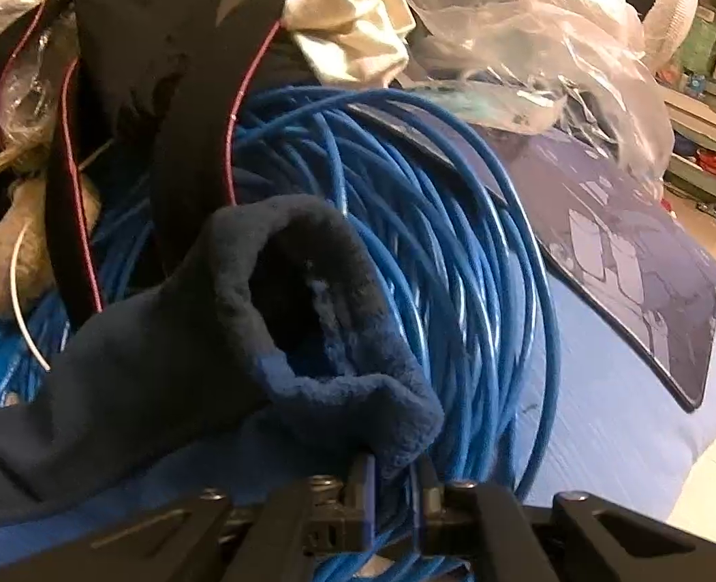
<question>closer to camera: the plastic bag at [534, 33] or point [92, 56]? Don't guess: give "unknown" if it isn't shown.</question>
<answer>Comparing the plastic bag at [534, 33] and point [92, 56], the smaller distance from the camera belongs to point [92, 56].</answer>
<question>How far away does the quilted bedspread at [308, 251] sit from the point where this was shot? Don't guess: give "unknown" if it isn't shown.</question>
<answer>unknown</answer>
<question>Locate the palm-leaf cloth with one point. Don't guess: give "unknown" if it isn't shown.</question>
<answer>unknown</answer>
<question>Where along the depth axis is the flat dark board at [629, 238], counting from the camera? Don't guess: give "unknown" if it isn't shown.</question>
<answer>The estimated depth of the flat dark board at [629, 238] from the camera is 302 millimetres.</answer>
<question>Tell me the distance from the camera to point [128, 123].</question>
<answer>The camera's distance to point [128, 123] comes out to 272 millimetres.</answer>
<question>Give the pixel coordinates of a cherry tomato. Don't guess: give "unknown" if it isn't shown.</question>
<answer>unknown</answer>
